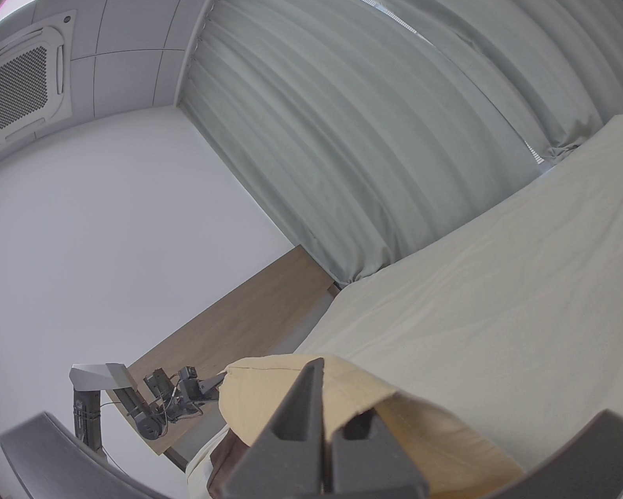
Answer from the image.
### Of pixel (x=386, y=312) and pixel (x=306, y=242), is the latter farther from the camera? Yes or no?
Yes

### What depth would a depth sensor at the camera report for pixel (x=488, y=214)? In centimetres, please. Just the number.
70.4

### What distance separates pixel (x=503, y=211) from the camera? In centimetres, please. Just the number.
60.9

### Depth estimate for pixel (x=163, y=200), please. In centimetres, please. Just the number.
122.9

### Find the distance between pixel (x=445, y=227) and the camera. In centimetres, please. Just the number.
93.0

